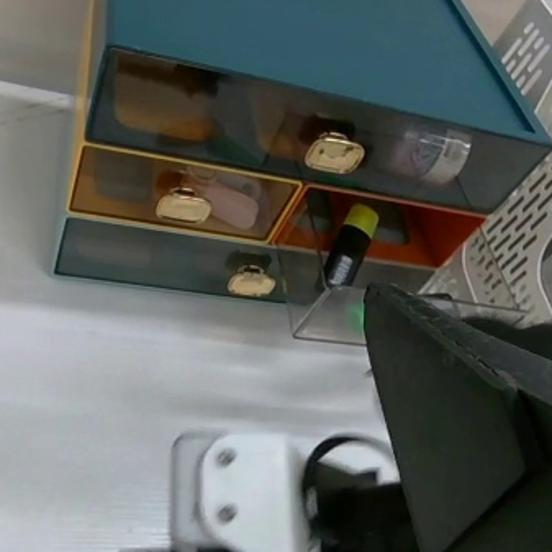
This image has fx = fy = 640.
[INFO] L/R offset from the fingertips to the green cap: 0.149 meters to the right
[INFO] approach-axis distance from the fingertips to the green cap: 0.267 meters
